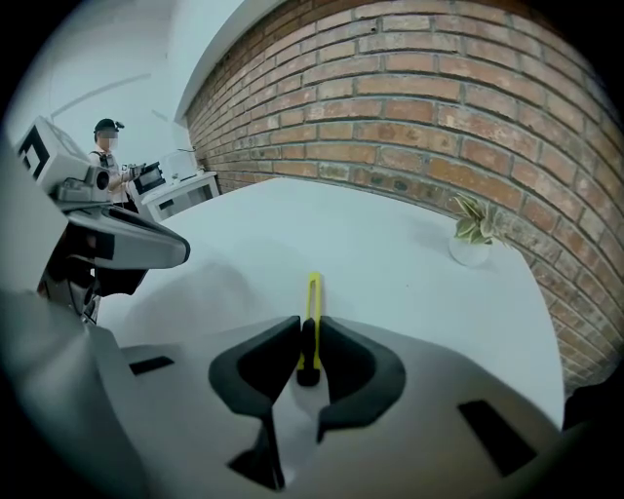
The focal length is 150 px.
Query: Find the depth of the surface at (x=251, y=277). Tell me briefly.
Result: The surface at (x=251, y=277) appears at a camera distance of 15.6cm.
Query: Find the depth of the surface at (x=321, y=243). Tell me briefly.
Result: The surface at (x=321, y=243) appears at a camera distance of 20.0cm.
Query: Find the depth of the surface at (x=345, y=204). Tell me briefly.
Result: The surface at (x=345, y=204) appears at a camera distance of 30.6cm.
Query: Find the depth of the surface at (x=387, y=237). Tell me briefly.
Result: The surface at (x=387, y=237) appears at a camera distance of 20.8cm.
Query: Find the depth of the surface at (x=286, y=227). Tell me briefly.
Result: The surface at (x=286, y=227) appears at a camera distance of 23.6cm.
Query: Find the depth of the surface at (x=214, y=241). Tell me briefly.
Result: The surface at (x=214, y=241) appears at a camera distance of 21.3cm.
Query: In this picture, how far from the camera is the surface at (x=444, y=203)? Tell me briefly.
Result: From the viewpoint of this photo, the surface at (x=444, y=203) is 26.1cm away.
